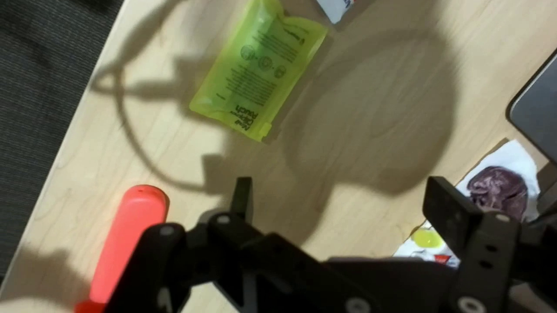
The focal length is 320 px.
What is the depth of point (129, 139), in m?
0.23
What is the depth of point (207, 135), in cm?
24.9
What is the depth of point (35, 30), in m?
0.81
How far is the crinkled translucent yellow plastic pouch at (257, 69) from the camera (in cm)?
22.0
